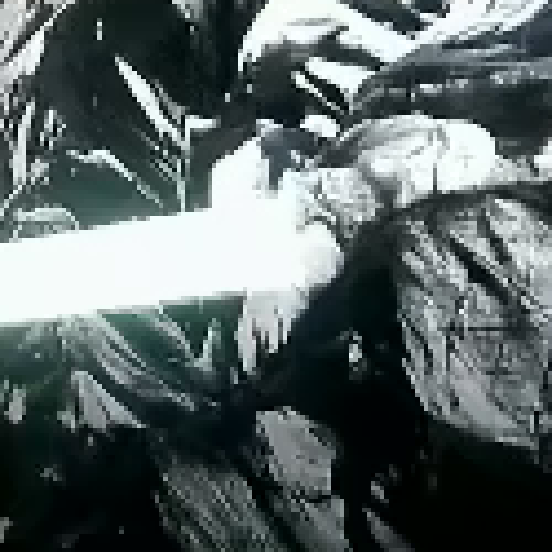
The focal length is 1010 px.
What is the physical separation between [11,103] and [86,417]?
0.371ft

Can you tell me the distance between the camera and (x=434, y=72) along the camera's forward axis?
11.82 inches

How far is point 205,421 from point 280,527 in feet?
0.149

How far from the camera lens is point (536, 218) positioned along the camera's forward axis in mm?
304

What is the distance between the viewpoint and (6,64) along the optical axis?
332 mm

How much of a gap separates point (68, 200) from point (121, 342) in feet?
0.170

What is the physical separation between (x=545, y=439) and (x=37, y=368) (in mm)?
174

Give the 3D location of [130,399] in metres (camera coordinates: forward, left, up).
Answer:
(0.353, 0.051, -0.044)

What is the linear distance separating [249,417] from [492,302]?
3.52 inches

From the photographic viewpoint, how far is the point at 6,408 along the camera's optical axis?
36.6 centimetres

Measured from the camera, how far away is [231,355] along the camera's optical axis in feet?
1.114

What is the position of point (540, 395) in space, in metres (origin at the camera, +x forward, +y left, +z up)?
(0.317, -0.081, -0.037)

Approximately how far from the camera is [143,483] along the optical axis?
1.181ft

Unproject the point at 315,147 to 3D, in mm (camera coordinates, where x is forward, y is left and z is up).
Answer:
(315, -12, 39)

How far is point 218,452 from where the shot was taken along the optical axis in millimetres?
350

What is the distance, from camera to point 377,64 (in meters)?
0.304

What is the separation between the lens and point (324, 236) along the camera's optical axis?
0.321 m

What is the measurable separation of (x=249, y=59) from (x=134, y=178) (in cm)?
5.5
